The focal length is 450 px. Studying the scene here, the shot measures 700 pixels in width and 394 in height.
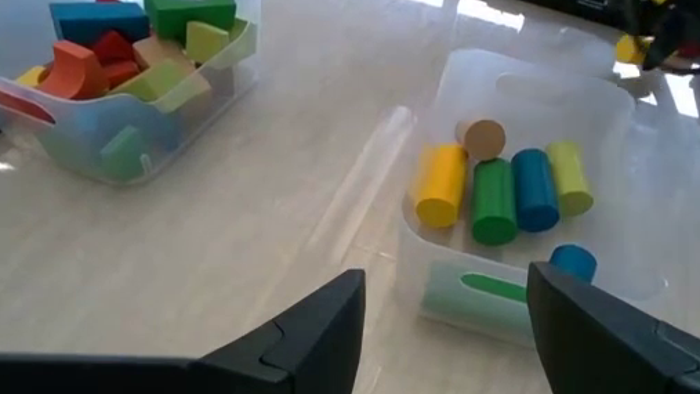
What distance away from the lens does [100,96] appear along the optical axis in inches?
13.55

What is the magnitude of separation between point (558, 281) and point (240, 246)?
243 millimetres

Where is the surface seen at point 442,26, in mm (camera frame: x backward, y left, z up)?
(-520, -109, 199)

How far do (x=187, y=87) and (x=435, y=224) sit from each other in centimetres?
20.5

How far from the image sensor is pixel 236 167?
0.35 meters

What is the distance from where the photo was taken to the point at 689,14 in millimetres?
374

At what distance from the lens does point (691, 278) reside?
0.30 meters

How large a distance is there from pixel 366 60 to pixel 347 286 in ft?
1.33

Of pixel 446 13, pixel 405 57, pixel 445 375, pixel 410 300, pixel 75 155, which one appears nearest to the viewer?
pixel 445 375

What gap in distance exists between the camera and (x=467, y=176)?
342mm

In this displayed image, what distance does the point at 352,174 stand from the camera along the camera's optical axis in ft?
1.16

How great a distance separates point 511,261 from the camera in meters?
0.30

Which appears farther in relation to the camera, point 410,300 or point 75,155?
point 75,155

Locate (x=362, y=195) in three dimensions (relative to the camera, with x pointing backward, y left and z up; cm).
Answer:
(-33.9, -1.0, 0.1)

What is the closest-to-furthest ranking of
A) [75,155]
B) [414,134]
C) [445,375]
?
[445,375]
[75,155]
[414,134]

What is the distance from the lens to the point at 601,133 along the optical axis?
347mm

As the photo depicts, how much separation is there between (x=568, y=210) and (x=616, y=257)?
48 mm

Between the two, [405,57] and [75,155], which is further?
[405,57]

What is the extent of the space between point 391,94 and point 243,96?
5.33 inches

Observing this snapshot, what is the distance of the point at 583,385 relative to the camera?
75 mm

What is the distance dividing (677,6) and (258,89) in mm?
390

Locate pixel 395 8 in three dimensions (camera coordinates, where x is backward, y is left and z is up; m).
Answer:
(-0.543, -0.056, 0.227)
